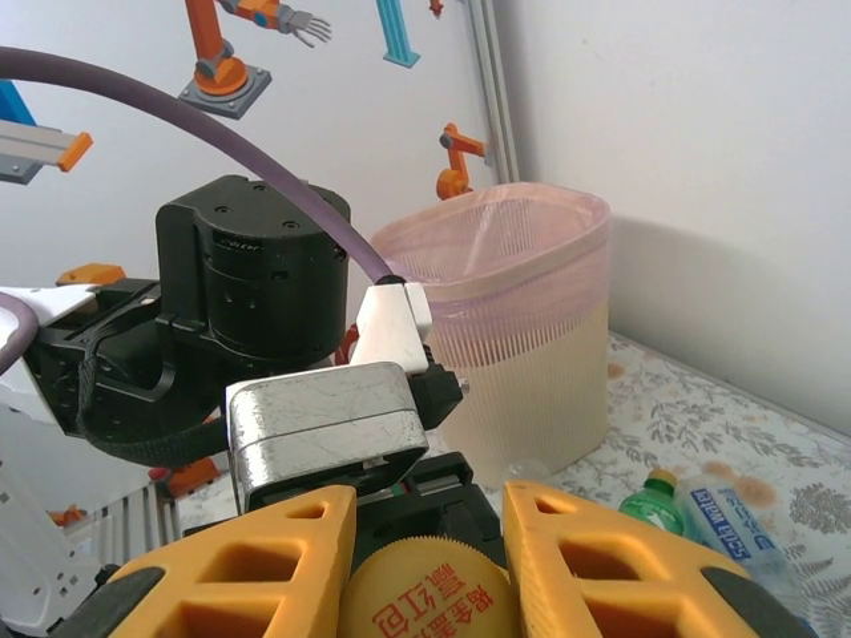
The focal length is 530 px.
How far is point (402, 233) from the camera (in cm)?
67.9
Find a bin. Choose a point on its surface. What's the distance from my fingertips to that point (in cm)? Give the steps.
Where the fingertips would meet: pixel (430, 508), depth: about 9.4 cm
Bin: pixel (532, 346), depth: about 53.7 cm
Ahead = object depth - fingertip depth = 53.7 - 9.4 = 44.3 cm
Right of the fingertips: about 10.7 cm
Down from the fingertips: about -0.5 cm
Total distance = sqrt(ahead^2 + right^2 + down^2) = sqrt(44.3^2 + 10.7^2 + (-0.5)^2) = 45.6 cm
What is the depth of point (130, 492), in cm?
80.5
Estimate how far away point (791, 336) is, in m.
0.647
